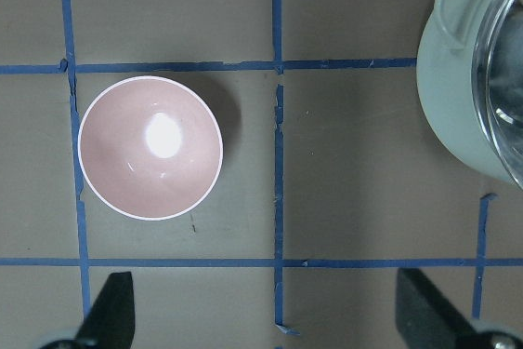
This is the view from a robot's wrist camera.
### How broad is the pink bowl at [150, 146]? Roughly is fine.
approx. 15 centimeters

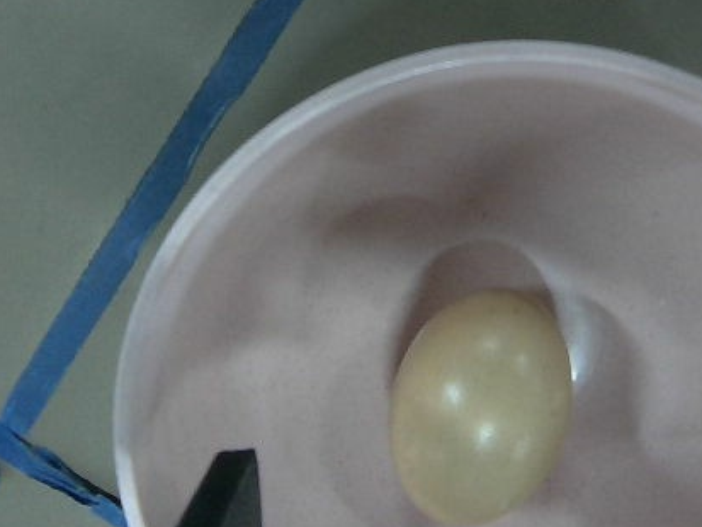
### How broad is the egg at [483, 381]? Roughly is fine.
approx. 4 centimeters

